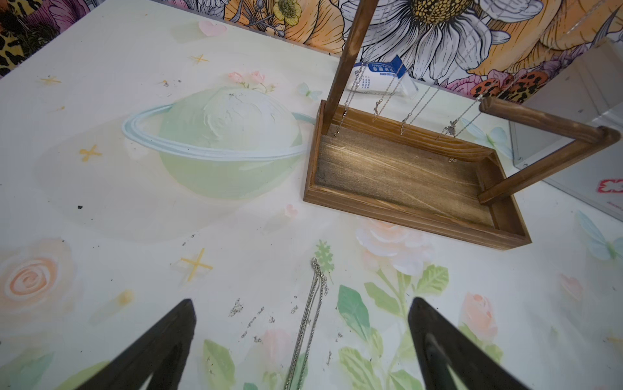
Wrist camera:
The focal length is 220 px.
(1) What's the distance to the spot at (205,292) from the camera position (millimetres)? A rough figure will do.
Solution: 218 millimetres
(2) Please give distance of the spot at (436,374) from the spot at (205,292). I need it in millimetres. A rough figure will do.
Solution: 204 millimetres
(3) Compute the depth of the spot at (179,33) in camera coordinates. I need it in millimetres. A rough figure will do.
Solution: 396 millimetres
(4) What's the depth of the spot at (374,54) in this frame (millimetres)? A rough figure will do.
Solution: 487 millimetres
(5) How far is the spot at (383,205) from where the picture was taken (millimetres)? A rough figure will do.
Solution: 267 millimetres
